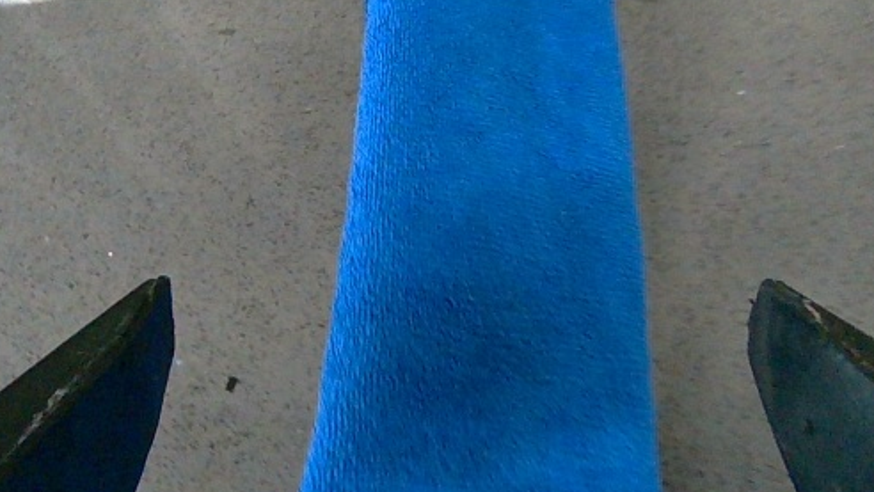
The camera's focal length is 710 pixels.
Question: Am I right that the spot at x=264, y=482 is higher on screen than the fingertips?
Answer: no

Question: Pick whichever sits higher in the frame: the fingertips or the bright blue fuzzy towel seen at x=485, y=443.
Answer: the fingertips

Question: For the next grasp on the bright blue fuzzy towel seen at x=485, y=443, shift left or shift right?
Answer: right

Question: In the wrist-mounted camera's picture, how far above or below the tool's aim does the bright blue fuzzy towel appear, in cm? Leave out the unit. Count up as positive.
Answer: -9.6

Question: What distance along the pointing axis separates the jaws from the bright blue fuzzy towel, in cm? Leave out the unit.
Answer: 5.3

